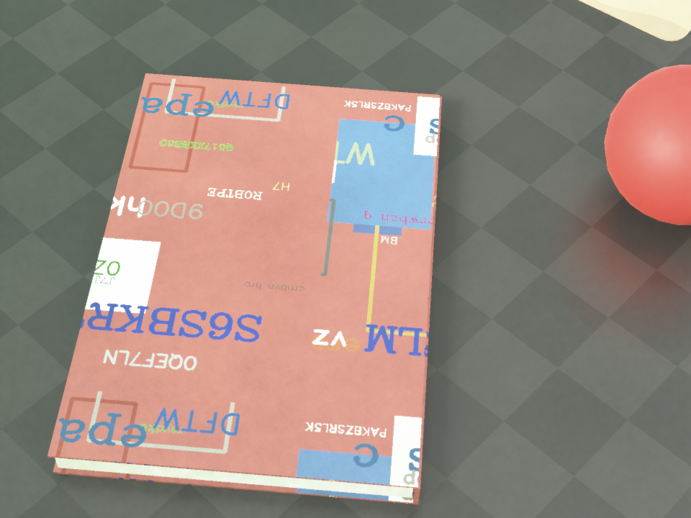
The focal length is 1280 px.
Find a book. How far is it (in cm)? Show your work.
Pixel: (261, 293)
Endpoints: (95, 271), (430, 299)
Apparent size = sqrt((430 - 95)^2 + (299 - 271)^2) = 336 px
Actual size: about 13.7 cm
Distance from the camera = focal length * actual size / apparent size = 1280 * 13.7 / 336 = 52.2 cm
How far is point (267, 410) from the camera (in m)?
0.49
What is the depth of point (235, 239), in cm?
53.6
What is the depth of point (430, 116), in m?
0.58
